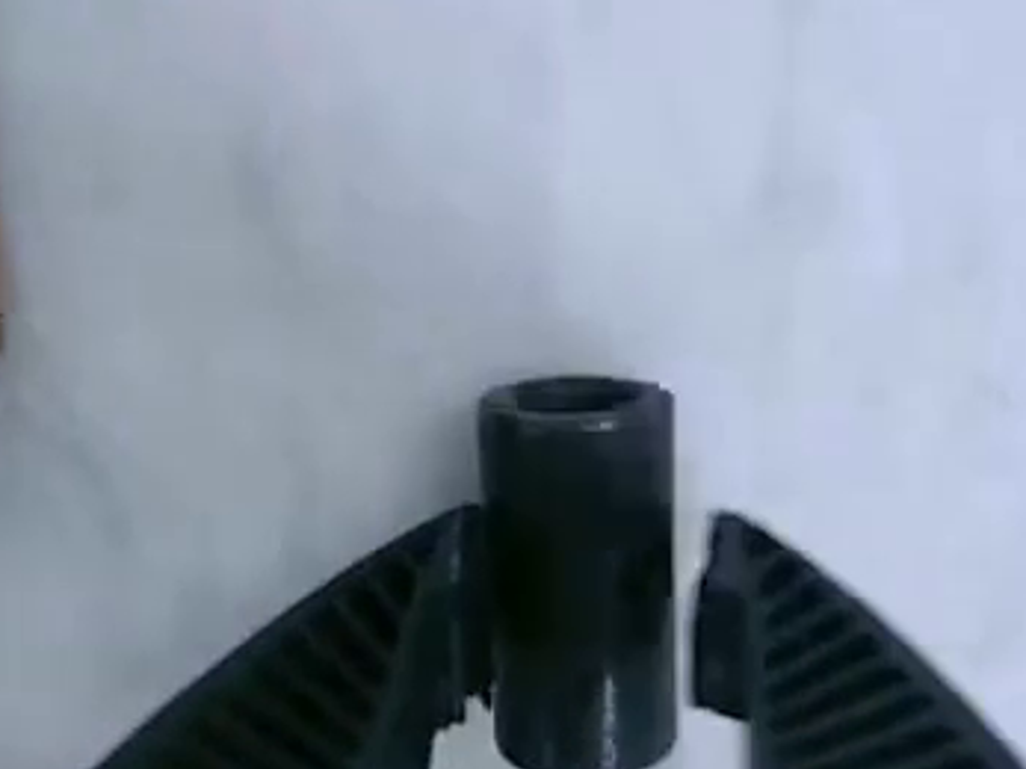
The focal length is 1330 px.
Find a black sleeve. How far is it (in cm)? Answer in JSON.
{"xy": [578, 554], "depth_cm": 11.8}
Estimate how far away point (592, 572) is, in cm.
11.9
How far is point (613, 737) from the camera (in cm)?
12.3
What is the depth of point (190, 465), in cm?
13.0
